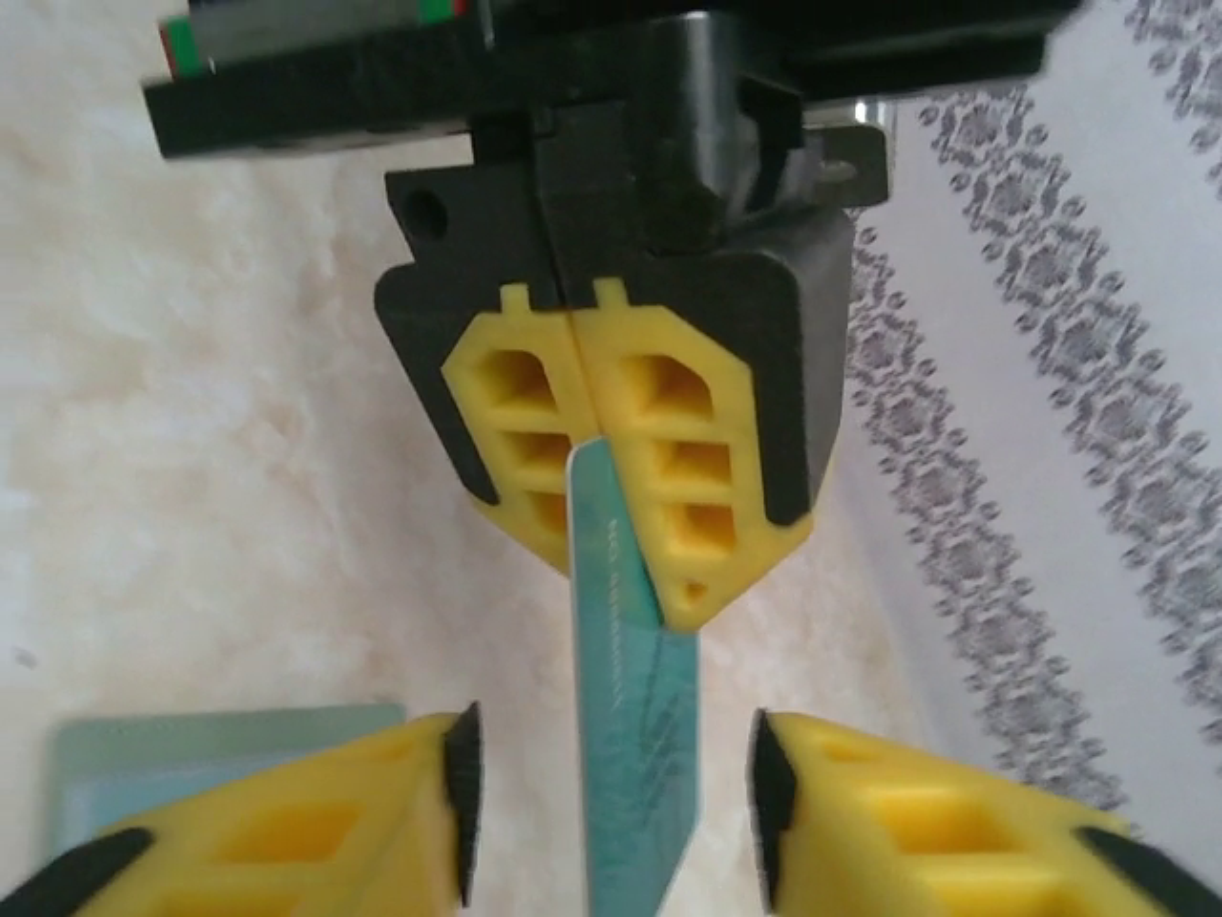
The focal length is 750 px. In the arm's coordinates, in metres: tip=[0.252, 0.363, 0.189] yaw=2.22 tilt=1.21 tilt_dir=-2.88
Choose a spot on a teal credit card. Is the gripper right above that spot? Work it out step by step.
Teal credit card: at (638, 669)
Where the gripper would land: (590, 757)
Error right in the picture ≈ 0.009 m
Error up in the picture ≈ 0.013 m
Picture right, in the arm's axes = (cos(yaw), sin(yaw)) = (cos(2.22), sin(2.22)) = (-0.605, 0.797)
Picture up, in the arm's axes = (-sin(yaw), cos(yaw)) = (-0.797, -0.605)
Move = error right * picture right + error up * picture up = 0.009 * (-0.605, 0.797) + 0.013 * (-0.797, -0.605) = (-0.016, -0.001) m
Target = tip + move = (0.252, 0.363) + (-0.016, -0.001) = (0.236, 0.362) m
Distance to move = sqrt((-0.016)^2 + (-0.001)^2) = 0.016 m
Lined up (within 0.02 m)? 0.016 < 0.02, so yes
